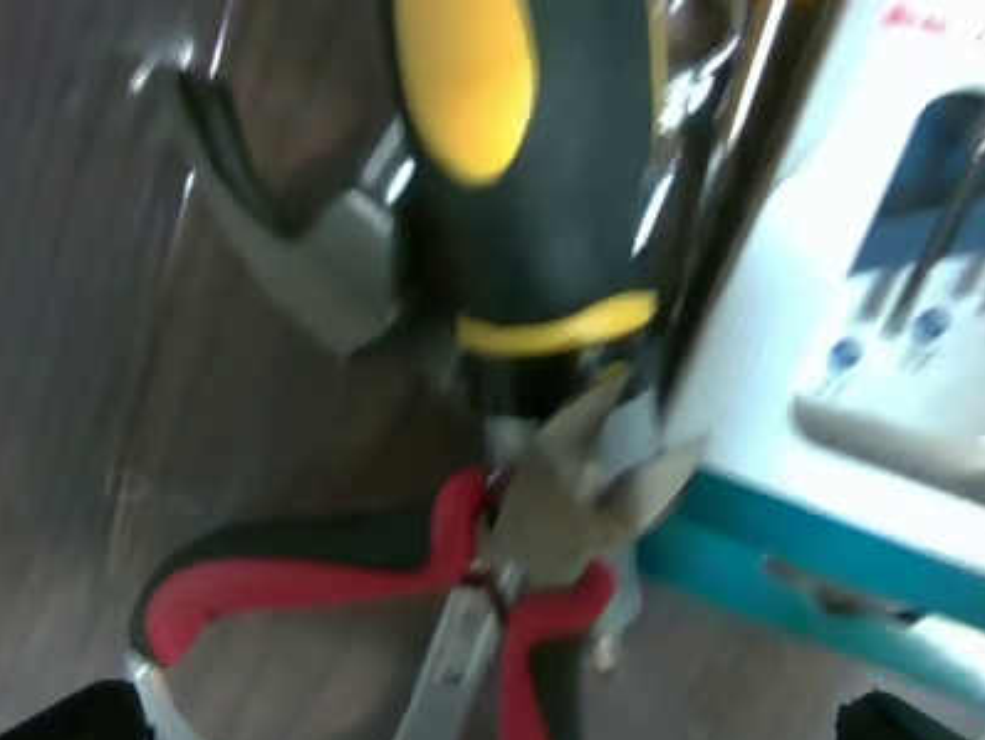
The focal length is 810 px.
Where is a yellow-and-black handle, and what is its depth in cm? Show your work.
Position in the image: (503, 172)
Opposite edges: (417, 180), (642, 180)
Span in pixels = 642 - 417 = 225 px
Physical span ≈ 2.4 cm
Distance = focal length × physical span / span in pixels = 810 × 2.4 / 225 = 8.6 cm
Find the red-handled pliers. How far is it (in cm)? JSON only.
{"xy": [456, 530], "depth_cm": 11.4}
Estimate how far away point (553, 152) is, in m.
0.082
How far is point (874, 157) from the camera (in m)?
0.096
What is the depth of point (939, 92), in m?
0.093
